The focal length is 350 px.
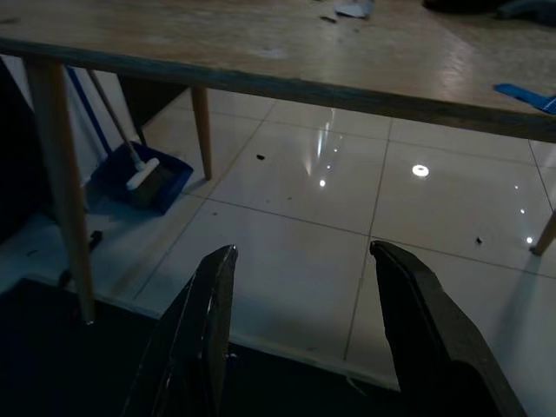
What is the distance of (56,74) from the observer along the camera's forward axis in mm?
504

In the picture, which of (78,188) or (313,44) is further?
(78,188)

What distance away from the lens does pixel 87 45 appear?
34.9 centimetres

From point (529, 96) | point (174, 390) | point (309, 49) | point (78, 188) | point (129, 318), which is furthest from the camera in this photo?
point (129, 318)

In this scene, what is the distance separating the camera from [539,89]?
257mm

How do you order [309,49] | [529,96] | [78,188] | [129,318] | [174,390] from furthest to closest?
[129,318] > [78,188] > [309,49] > [529,96] > [174,390]

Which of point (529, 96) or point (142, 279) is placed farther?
point (142, 279)

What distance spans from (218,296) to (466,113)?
242 millimetres

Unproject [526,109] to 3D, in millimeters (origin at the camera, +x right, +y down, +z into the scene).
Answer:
(168, -64, 242)

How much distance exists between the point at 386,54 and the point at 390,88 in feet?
0.21

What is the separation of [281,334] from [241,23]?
69.6cm

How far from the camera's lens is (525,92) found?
25.5cm

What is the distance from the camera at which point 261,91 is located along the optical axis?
1.000 feet

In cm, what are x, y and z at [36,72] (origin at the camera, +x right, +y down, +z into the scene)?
(-33.7, -18.2, 49.3)

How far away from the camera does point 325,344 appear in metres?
0.84

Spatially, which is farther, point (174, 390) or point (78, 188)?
point (78, 188)

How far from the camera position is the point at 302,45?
13.12 inches

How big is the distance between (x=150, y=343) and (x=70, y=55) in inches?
14.99

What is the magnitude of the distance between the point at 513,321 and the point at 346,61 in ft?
2.85

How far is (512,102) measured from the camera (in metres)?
0.25

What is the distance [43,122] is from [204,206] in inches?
27.19

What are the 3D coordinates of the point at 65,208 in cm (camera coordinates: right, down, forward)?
(-39.7, 0.9, 66.1)

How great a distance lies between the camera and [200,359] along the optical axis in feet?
0.22
